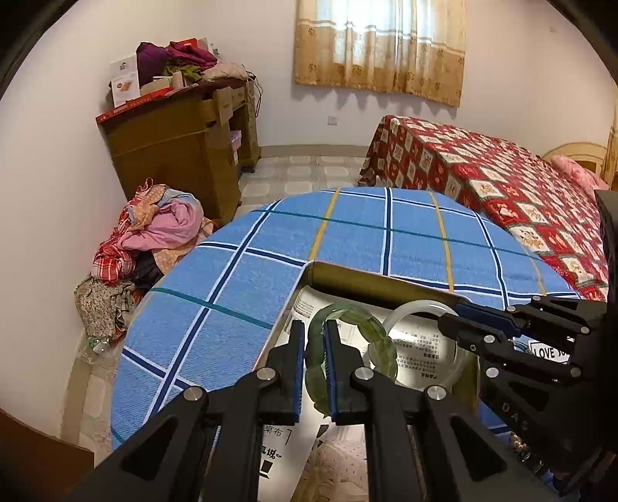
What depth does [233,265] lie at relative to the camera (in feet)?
0.793

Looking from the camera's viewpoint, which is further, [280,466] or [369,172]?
[369,172]

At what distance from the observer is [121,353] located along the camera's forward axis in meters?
0.162

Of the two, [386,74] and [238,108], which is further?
[386,74]

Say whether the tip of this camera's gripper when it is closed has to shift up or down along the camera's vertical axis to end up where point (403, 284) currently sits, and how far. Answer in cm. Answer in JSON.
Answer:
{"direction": "up", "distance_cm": 2.0}

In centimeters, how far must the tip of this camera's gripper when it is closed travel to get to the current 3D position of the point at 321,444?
9.0

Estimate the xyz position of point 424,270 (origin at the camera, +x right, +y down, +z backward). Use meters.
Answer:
(0.125, 0.005, -0.242)

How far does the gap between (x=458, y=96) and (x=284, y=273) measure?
93.44 inches

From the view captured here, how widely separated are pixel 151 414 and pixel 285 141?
7.236ft

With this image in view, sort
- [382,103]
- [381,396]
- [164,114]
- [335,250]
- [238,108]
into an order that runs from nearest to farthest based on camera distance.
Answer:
1. [381,396]
2. [335,250]
3. [164,114]
4. [238,108]
5. [382,103]

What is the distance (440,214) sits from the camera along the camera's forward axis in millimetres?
311

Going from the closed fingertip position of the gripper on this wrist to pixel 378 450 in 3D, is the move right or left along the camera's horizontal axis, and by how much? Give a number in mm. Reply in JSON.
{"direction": "right", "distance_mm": 16}

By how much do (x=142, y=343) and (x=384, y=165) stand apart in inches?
51.22

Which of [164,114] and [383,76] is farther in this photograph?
[383,76]

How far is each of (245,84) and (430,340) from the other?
1784mm

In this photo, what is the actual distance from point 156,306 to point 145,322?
0.021 m

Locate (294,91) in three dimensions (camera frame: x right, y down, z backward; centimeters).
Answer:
(-14.7, -145.7, -158.5)

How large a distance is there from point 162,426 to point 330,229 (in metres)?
0.264

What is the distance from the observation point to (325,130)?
6.150ft

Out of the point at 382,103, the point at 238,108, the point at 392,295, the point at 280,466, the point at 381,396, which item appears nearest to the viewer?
the point at 381,396

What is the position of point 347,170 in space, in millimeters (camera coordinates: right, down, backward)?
(293, -791, -1830)

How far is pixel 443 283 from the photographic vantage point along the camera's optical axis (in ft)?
0.755

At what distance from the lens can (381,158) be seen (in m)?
1.184

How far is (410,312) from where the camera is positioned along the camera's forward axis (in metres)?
0.160

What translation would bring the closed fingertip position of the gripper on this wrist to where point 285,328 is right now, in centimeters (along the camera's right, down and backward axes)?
(-2.1, 1.5, -5.6)

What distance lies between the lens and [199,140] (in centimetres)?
82.8

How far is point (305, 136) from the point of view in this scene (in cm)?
191.3
